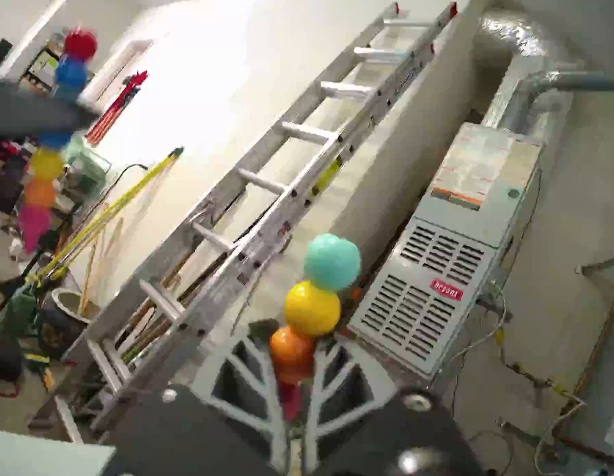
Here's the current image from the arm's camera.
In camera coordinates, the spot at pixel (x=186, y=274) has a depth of 169.7 centimetres.
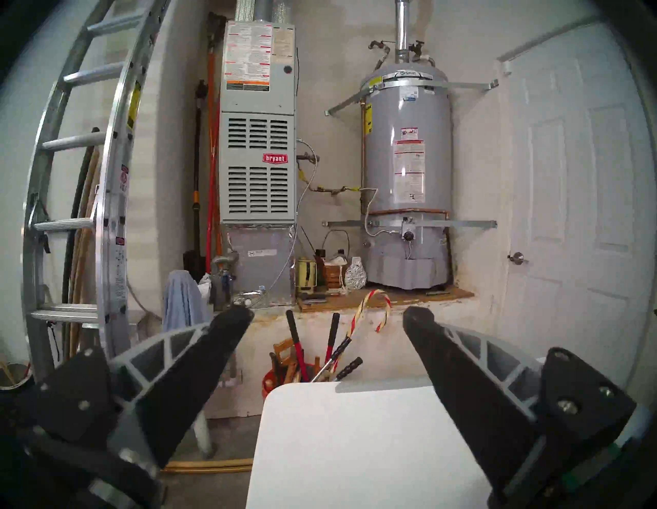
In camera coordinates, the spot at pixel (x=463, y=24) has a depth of 141.1 centimetres.
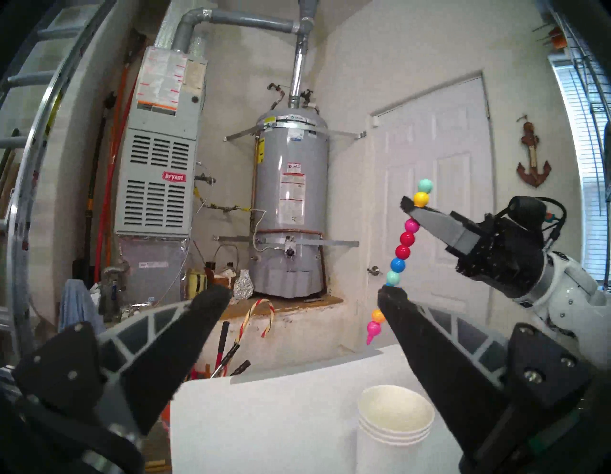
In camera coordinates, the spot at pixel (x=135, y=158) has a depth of 100.9 centimetres.
